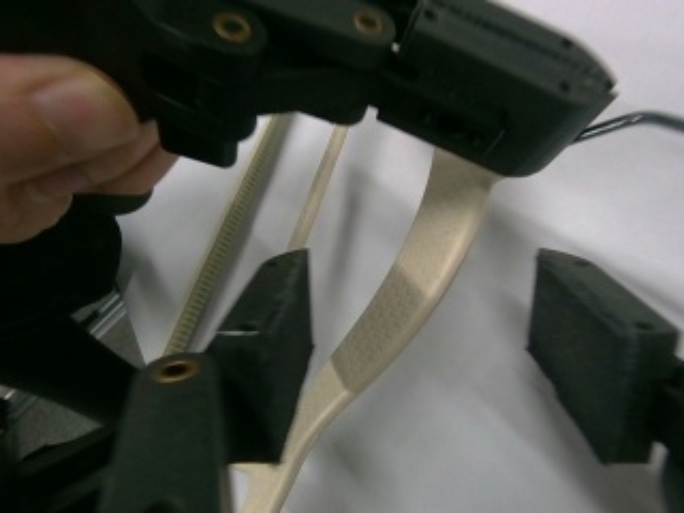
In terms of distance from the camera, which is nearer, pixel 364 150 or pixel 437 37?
pixel 437 37

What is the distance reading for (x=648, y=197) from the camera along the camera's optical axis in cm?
12.0

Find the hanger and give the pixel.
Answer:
[411,266]

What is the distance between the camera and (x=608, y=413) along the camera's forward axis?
90 millimetres

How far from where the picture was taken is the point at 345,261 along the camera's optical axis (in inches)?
6.30

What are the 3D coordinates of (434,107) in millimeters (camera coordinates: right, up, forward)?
(14, 23, 71)

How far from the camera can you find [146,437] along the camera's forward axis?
0.068 meters

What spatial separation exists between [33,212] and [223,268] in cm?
9.1

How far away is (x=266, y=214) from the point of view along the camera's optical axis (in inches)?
7.65

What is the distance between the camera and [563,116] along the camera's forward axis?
66 mm

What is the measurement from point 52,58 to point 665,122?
149 millimetres

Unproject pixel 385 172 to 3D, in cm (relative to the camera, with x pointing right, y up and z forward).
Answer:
(1.7, 3.2, 17.3)

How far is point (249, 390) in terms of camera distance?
0.287 feet

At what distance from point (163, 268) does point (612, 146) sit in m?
0.180

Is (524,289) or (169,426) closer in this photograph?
(169,426)

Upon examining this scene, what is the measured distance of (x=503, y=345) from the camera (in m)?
0.119

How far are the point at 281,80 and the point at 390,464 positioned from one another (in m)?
0.095

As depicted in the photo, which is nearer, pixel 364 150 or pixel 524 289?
pixel 524 289
